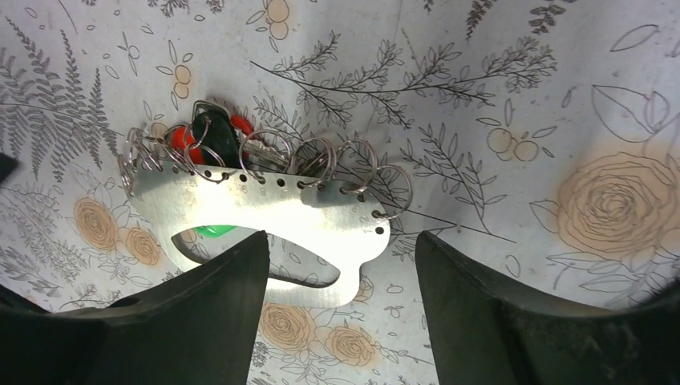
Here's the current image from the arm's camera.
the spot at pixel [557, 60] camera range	4.7 in.
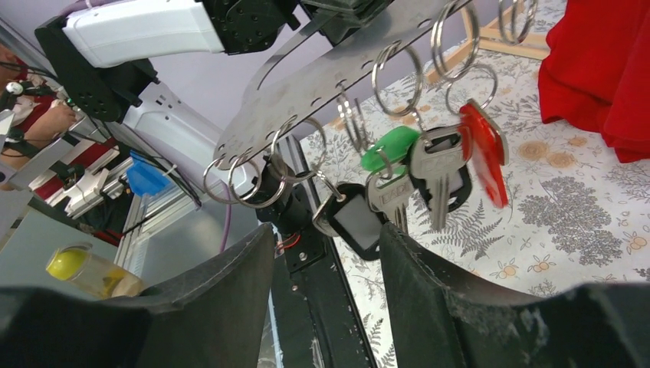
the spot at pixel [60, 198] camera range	52.8 in.
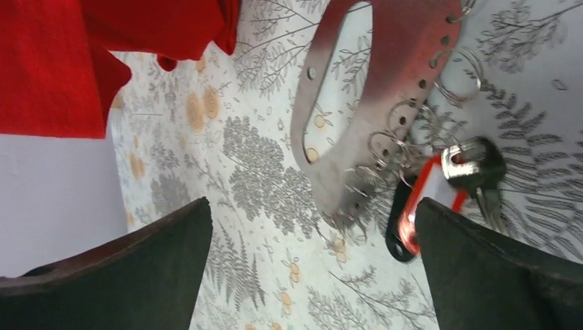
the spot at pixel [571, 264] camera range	3.0 in.
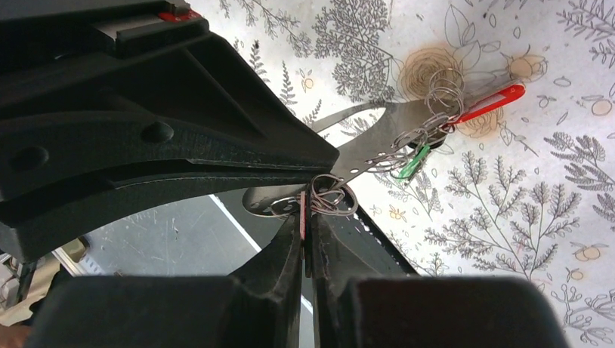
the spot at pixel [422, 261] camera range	10.9 in.
